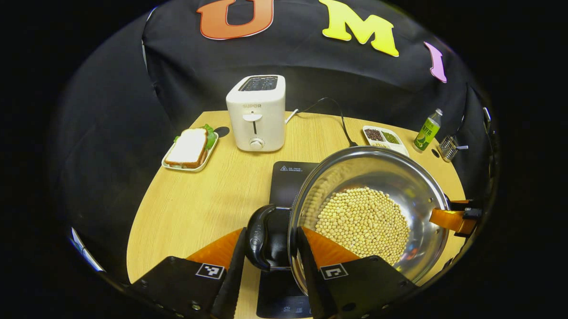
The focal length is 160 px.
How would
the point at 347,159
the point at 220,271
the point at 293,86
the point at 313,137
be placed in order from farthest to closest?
the point at 293,86 > the point at 313,137 > the point at 347,159 > the point at 220,271

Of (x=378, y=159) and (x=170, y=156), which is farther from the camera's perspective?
(x=170, y=156)

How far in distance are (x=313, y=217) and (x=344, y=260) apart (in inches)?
4.34

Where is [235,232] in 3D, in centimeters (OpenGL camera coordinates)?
(-4.5, -7.8, -12.3)

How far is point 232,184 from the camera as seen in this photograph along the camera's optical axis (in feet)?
0.95

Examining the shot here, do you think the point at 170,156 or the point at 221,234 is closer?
the point at 221,234

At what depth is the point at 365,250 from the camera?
15.2cm

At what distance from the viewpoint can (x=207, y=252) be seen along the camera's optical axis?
0.267 ft

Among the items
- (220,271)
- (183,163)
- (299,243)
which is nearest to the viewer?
(220,271)

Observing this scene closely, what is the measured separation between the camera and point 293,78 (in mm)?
452

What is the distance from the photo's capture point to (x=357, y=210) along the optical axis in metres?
0.20

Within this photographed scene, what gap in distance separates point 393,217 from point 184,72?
759mm

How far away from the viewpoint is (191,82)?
0.43 metres

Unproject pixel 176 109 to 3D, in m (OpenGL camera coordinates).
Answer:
(-0.455, 0.256, -0.504)

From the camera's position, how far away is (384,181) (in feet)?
0.71

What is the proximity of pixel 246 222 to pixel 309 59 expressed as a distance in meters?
0.55

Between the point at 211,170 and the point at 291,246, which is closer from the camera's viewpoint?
the point at 291,246

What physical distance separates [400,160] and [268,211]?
21.7cm

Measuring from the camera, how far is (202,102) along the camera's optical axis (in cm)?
50.1

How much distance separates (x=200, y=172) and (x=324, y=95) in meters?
0.49

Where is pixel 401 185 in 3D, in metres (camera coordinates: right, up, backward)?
(0.206, -0.048, -0.205)

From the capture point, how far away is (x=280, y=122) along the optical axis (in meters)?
0.31

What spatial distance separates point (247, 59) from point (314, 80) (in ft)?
0.79
